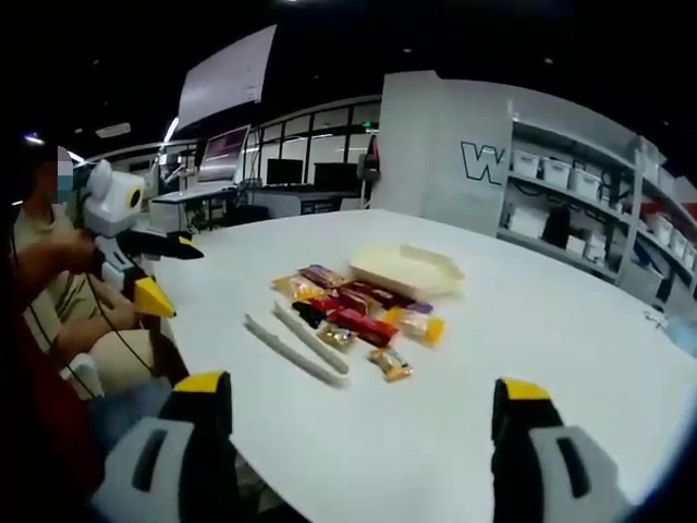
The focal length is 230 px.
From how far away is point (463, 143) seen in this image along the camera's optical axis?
218.9 cm

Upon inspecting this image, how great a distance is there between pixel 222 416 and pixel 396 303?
0.264 m

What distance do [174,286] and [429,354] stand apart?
402mm

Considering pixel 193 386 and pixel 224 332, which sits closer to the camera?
pixel 193 386

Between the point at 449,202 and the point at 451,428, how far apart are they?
1210mm

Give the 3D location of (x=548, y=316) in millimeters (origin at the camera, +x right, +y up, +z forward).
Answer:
(360, -79, 321)

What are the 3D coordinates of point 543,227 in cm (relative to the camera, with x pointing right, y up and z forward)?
(186.4, 48.5, 172.1)

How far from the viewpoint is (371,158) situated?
2.517m

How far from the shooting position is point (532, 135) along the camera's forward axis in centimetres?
149.0

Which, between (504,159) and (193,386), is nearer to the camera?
(193,386)

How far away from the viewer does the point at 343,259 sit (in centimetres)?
47.6

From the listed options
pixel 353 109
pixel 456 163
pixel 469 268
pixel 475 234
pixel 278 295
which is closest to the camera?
pixel 278 295

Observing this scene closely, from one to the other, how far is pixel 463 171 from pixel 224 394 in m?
2.877

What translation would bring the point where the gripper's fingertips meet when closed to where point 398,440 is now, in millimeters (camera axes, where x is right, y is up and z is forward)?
(17, -69, 9)

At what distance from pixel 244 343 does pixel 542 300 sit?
554mm

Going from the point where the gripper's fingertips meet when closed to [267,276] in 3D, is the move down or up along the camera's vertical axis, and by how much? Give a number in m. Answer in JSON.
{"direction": "up", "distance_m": 0.053}

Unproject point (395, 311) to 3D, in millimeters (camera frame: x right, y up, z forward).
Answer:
(47, -47, 293)

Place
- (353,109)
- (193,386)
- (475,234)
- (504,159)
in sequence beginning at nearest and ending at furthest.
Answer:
(193,386) < (475,234) < (504,159) < (353,109)

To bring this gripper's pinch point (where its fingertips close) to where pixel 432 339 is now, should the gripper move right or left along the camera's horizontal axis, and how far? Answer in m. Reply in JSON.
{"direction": "right", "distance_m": 0.070}

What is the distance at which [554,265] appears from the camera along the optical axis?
2.318 feet

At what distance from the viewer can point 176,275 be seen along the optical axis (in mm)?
327

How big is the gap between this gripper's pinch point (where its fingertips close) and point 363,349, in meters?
0.108

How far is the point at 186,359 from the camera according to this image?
17.3 cm

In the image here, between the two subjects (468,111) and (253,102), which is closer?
(253,102)

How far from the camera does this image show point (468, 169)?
226.4 cm

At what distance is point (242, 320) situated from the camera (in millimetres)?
250

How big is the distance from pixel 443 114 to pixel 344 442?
9.874 feet
